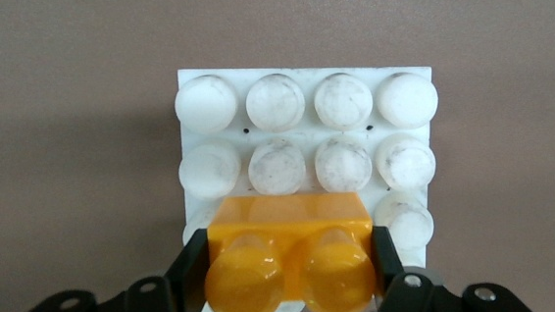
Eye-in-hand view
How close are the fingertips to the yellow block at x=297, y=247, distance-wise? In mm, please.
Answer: 20 millimetres
